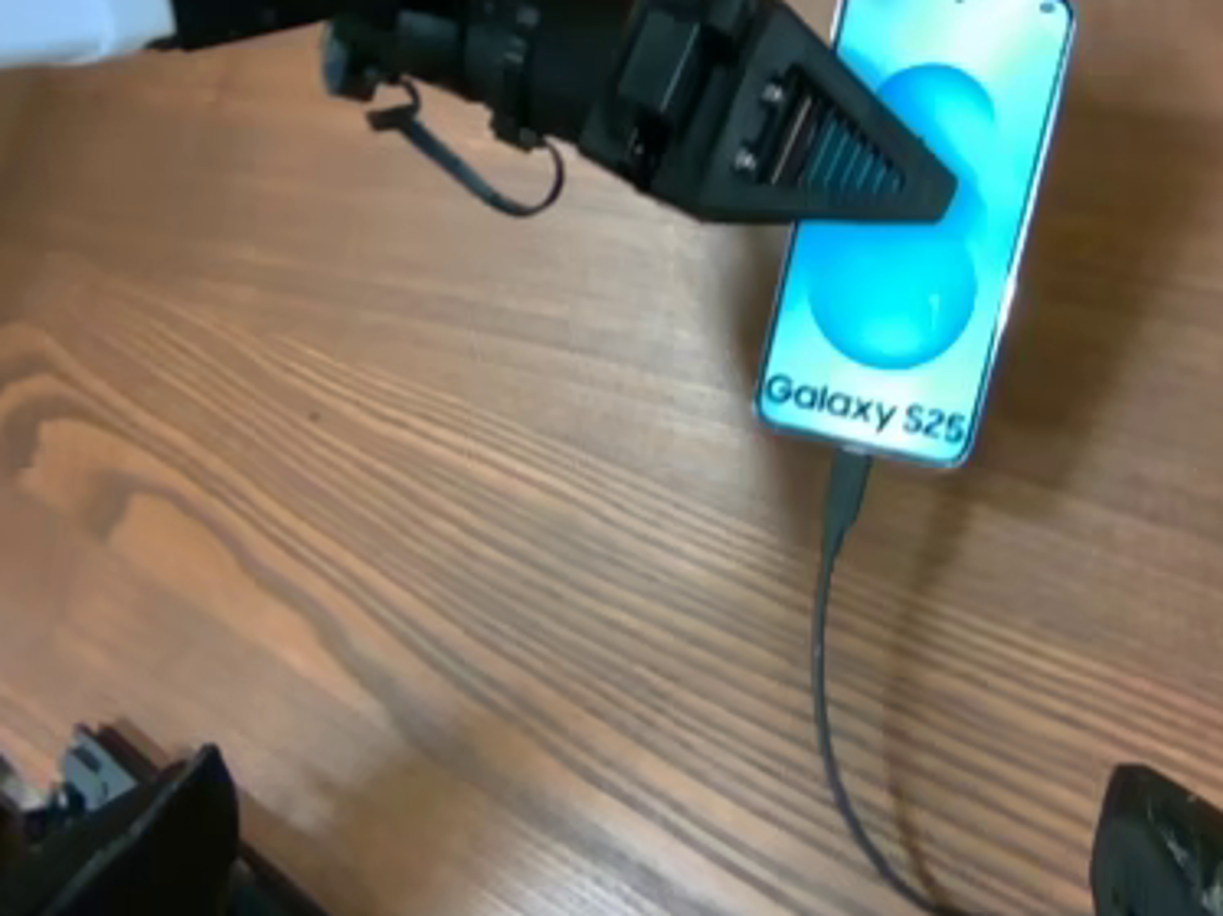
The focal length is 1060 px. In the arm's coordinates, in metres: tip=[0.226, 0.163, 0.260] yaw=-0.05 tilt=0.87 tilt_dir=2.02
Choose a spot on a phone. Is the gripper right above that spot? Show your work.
Phone: at (894, 296)
Where the gripper would land: (1105, 777)
Error right in the picture ≈ -0.037 m
Error up in the picture ≈ 0.143 m
Picture right, in the arm's axes = (cos(yaw), sin(yaw)) = (cos(-0.05), sin(-0.05)) = (0.999, -0.050)
Picture up, in the arm's axes = (-sin(yaw), cos(yaw)) = (0.050, 0.999)
Move = error right × picture right + error up × picture up = -0.037 × (0.999, -0.050) + 0.143 × (0.050, 0.999) = (-0.030, 0.145) m
Goal = tip + move = (0.226, 0.163) + (-0.030, 0.145) = (0.196, 0.308) m
Length of the move = √((-0.030)² + 0.145²) = 0.148 m
Lined up (within 0.02 m)? 0.148 ≥ 0.02, so no
